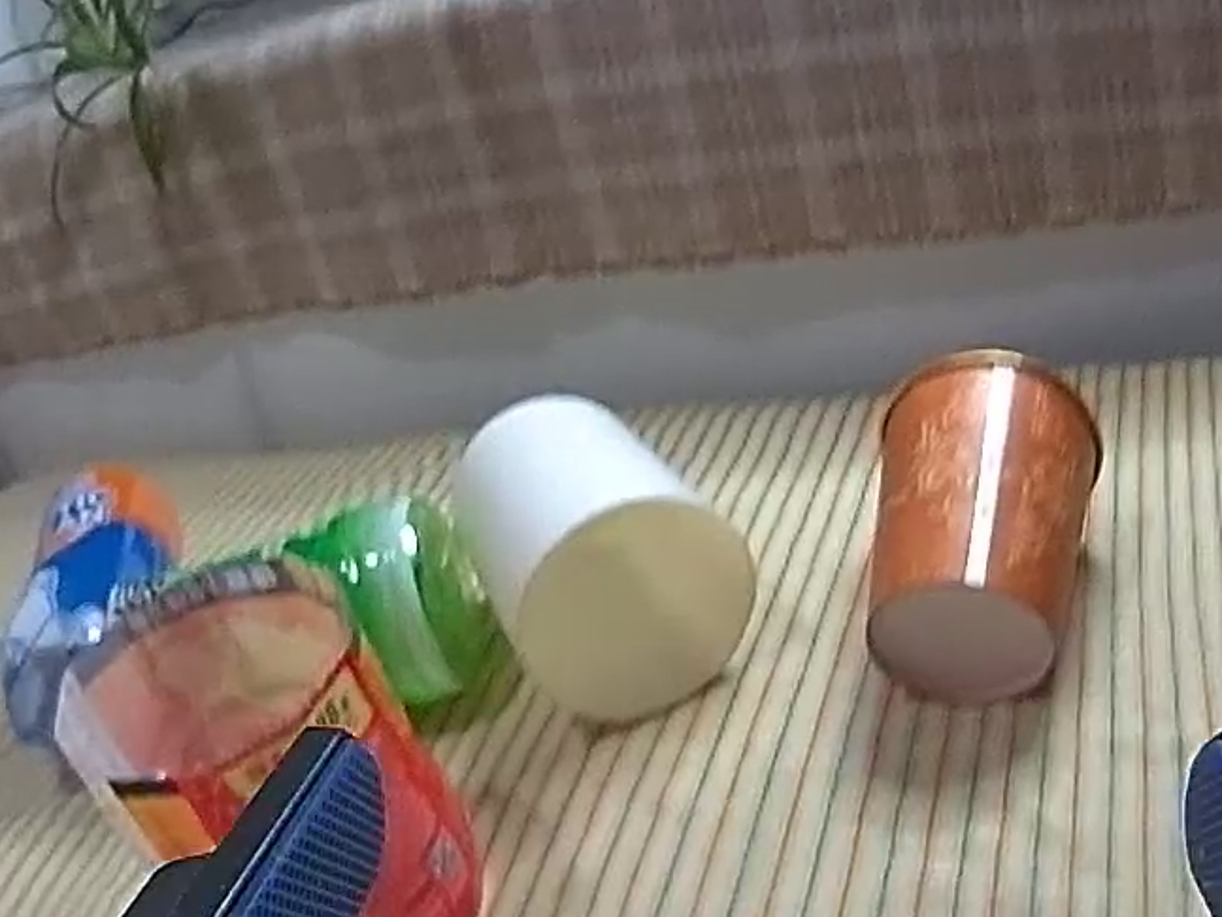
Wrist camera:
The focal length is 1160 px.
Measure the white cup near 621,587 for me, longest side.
About 11.0 cm
